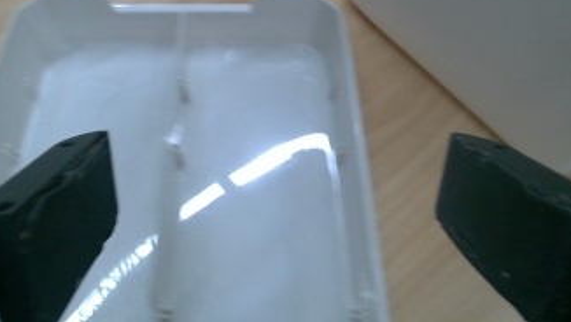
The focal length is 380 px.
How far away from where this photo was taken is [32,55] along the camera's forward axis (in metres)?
0.198

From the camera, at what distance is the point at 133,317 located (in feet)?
0.524

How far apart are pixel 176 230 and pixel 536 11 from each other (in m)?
0.174

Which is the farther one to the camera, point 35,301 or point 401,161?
point 401,161

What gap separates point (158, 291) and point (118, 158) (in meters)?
0.070

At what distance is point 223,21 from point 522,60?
0.495 ft

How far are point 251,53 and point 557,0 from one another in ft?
0.463

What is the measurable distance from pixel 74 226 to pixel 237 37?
173 millimetres

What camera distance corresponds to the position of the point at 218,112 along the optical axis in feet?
0.668

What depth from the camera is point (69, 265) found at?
71 mm

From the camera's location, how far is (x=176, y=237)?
0.176 meters

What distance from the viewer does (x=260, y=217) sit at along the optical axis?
0.601ft

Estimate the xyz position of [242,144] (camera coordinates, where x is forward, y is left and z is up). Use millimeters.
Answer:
(197, 23, 9)

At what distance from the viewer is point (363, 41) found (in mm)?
230

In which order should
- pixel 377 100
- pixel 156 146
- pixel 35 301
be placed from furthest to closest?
pixel 377 100
pixel 156 146
pixel 35 301

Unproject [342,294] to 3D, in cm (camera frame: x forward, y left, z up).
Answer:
(17.3, -2.5, -6.0)

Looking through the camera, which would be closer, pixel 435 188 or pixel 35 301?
pixel 35 301

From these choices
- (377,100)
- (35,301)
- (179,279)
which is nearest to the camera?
(35,301)

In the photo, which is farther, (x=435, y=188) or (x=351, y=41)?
(x=351, y=41)

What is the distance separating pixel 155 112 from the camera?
200mm

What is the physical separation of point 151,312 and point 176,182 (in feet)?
0.198

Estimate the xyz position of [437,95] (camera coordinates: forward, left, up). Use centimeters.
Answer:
(21.8, -8.3, 3.7)

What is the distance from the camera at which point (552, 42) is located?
15.3cm
